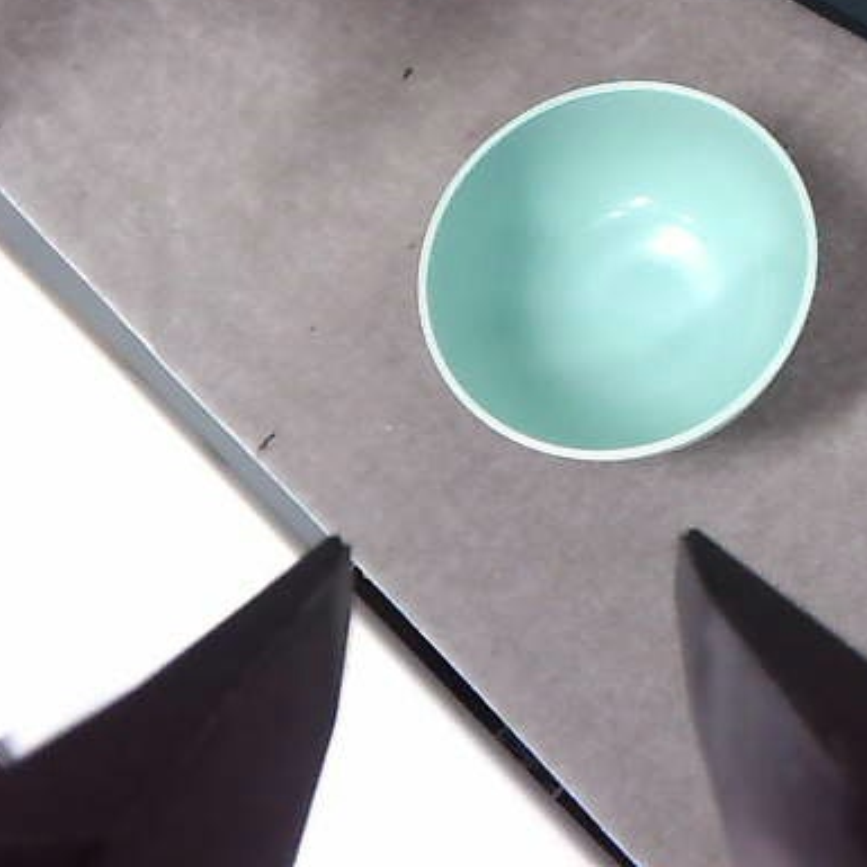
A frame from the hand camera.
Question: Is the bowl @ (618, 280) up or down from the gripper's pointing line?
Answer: down

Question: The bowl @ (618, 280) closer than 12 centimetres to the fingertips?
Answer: no

